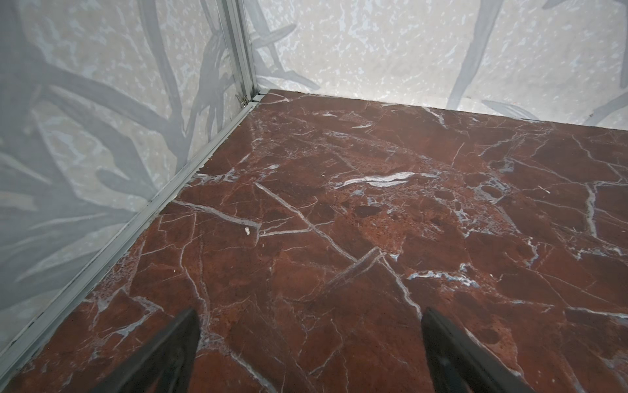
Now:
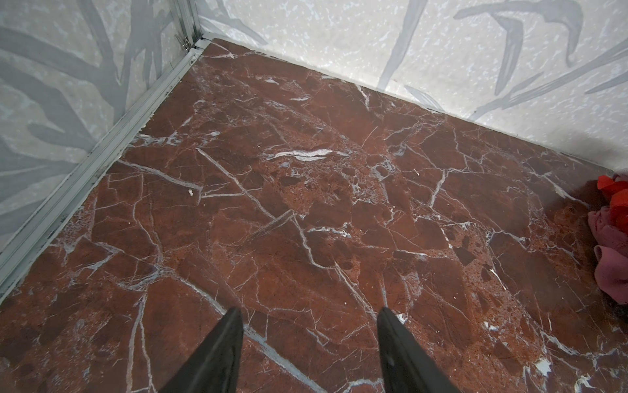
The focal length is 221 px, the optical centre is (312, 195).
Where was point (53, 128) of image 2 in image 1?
[119, 175]
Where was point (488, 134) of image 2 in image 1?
[627, 136]
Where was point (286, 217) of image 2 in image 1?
[371, 258]
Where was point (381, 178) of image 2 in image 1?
[494, 200]
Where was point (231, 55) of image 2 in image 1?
[286, 99]
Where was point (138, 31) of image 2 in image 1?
[205, 90]
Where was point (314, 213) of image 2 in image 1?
[411, 251]
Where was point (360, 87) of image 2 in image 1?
[429, 109]
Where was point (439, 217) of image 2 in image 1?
[618, 251]
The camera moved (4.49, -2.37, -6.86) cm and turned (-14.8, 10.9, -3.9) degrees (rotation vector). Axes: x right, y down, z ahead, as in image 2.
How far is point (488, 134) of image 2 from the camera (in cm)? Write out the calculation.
Match in image 1: (627, 136)
Lens distortion: small
With the camera's turn undone = (627, 136) rotated by (14.8, -10.9, 3.9) degrees = (548, 108)
Shift in x = 548 - 488 = 60 px
Pixels from centre = 548 - 312 = 236 px
Depth = (focal length × move right - pixels from centre × move ahead) / shift = (221 × 4.49 - 236 × (-6.86)) / 60 = (992.29 - (-1618.96)) / 60 = 2611.25 / 60 = 43.5 cm
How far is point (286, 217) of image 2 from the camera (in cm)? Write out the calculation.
Match in image 1: (371, 258)
Lens distortion: small
With the camera's turn undone = (371, 258) rotated by (14.8, -10.9, 3.9) degrees = (324, 200)
Shift in x = 324 - 286 = 38 px
Pixels from centre = 324 - 312 = 12 px
Depth = (focal length × move right - pixels from centre × move ahead) / shift = (221 × 4.49 - 12 × (-6.86)) / 38 = (992.29 - (-82.32)) / 38 = 1074.61 / 38 = 28.3 cm
